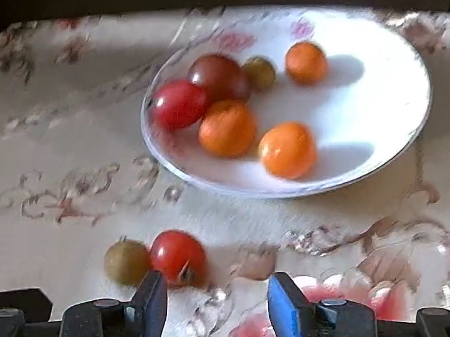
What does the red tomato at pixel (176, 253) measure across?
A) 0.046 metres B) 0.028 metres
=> B) 0.028 metres
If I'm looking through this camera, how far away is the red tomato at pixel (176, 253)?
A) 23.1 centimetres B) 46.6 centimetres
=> A) 23.1 centimetres
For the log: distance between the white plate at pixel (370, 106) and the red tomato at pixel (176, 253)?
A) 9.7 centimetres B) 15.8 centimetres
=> B) 15.8 centimetres
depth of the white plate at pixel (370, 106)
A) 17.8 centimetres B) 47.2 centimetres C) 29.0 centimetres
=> C) 29.0 centimetres
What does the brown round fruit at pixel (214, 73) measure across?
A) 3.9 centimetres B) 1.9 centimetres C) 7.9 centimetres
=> A) 3.9 centimetres
